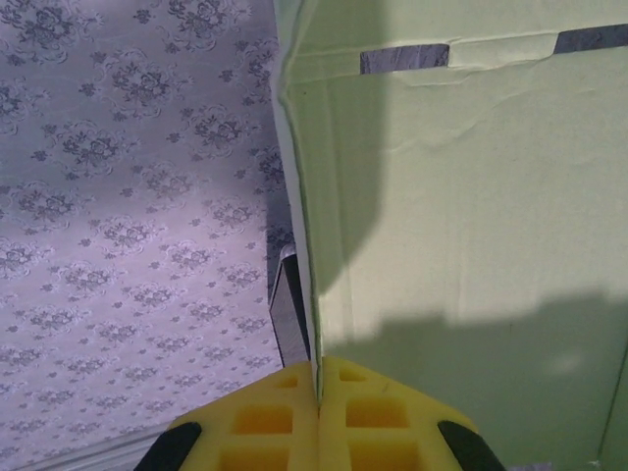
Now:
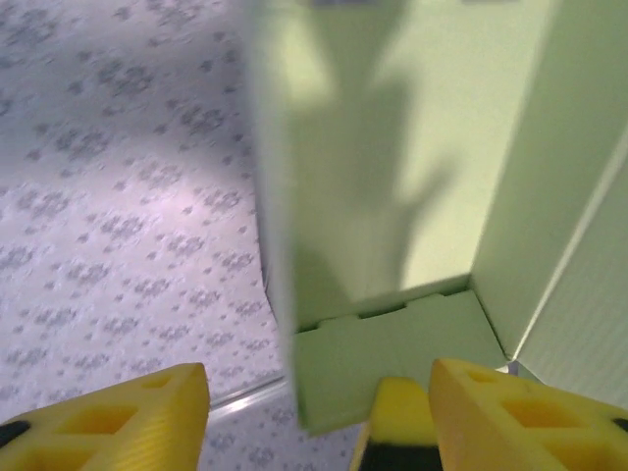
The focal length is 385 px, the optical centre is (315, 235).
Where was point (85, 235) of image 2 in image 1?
[87, 240]
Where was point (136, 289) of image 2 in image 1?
[136, 298]
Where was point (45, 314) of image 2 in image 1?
[41, 316]
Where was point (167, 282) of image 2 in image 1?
[168, 292]
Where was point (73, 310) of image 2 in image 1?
[69, 314]
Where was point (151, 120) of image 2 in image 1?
[164, 127]
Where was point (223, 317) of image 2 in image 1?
[224, 332]
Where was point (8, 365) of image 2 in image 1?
[0, 363]
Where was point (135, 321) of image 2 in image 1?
[133, 329]
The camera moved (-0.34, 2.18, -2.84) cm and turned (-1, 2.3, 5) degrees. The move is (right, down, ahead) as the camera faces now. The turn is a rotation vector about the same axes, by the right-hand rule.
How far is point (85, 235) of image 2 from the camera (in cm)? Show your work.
Same point in image 1: (87, 240)
Lens distortion: small
Corrected for the turn = (87, 240) rotated by (1, -2.3, -5) degrees = (67, 254)
Disparity in y = 254 − 235 = 19 px
Pixels from centre = 254 − 235 = 19 px
Depth = (focal length × move down − pixels from centre × move ahead) ÷ disparity = (385 × 2.18 − 19 × (-2.84)) ÷ 19 = (839.3 − (-53.96)) ÷ 19 = 893.26 ÷ 19 = 47.0 cm
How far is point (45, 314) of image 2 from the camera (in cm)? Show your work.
Same point in image 1: (41, 316)
Lens distortion: small
Corrected for the turn = (41, 316) rotated by (1, -2.3, -5) degrees = (26, 336)
Disparity in y = 336 − 314 = 22 px
Pixels from centre = 336 − 235 = 101 px
Depth = (focal length × move down − pixels from centre × move ahead) ÷ disparity = (385 × 2.18 − 101 × (-2.84)) ÷ 22 = (839.3 − (-286.84)) ÷ 22 = 1126.14 ÷ 22 = 51.2 cm
